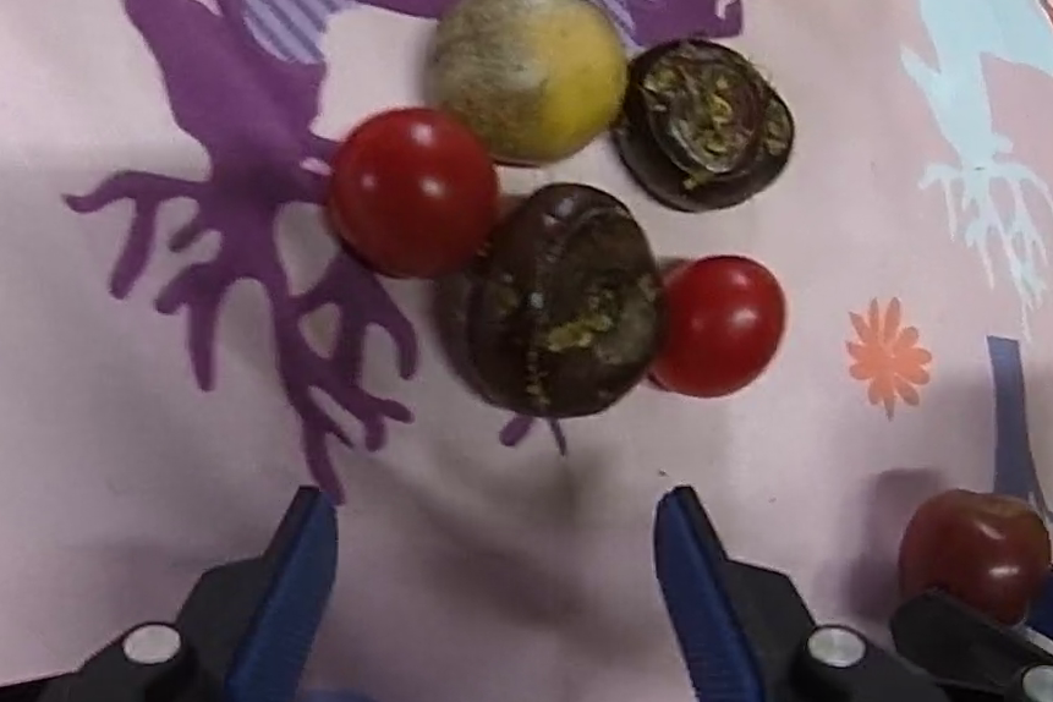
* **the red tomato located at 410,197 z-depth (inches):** 5.0
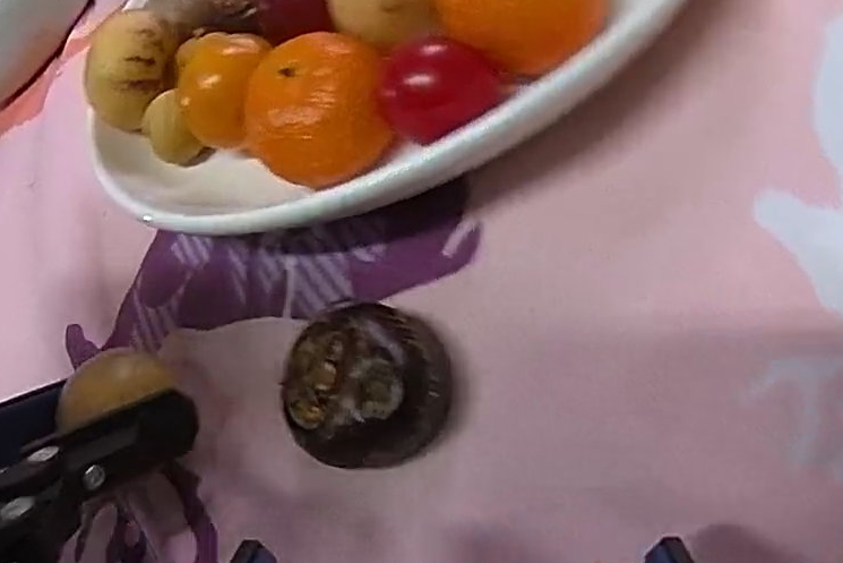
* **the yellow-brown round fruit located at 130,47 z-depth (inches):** 8.0
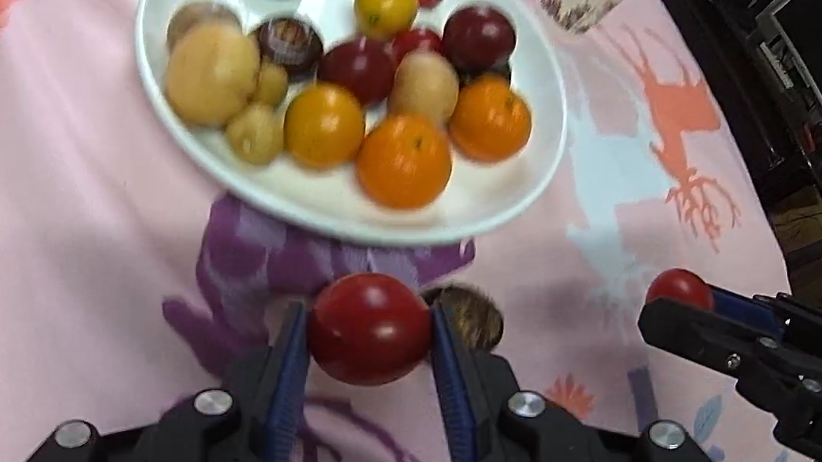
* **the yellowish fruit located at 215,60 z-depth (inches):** 7.1
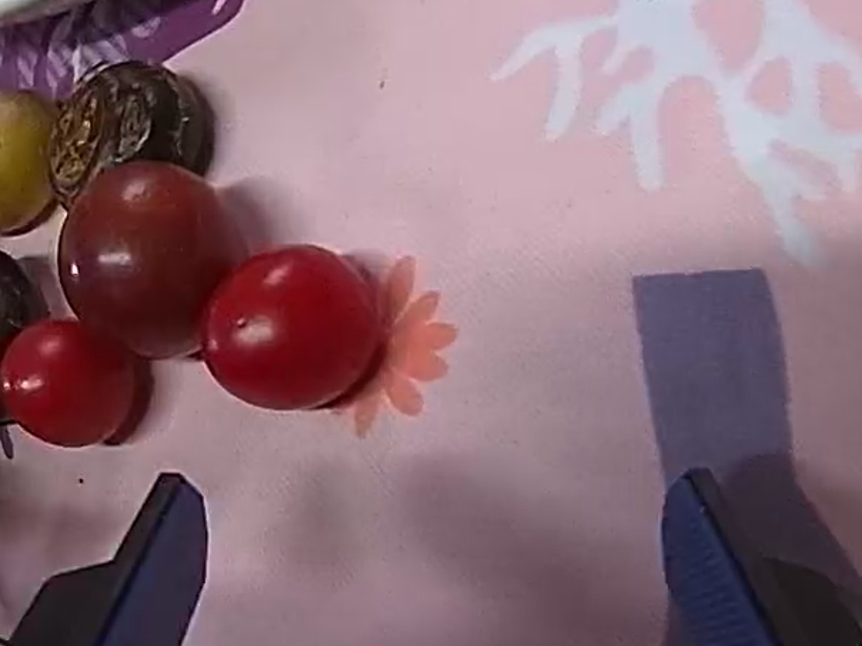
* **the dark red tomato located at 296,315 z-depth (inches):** 6.0
